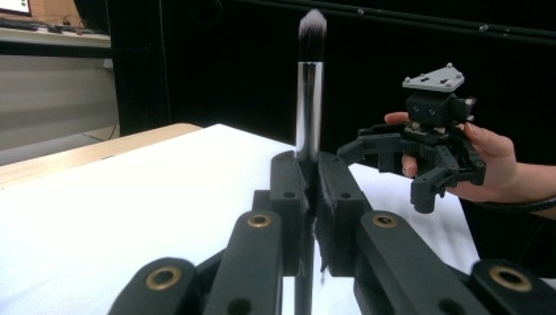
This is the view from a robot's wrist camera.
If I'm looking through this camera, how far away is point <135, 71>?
128.8cm
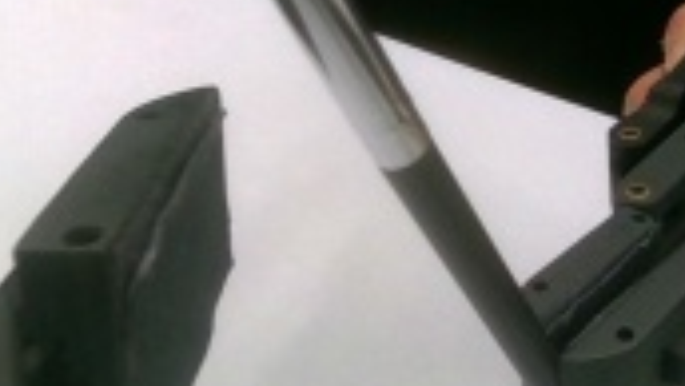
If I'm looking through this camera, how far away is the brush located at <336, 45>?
9.3cm
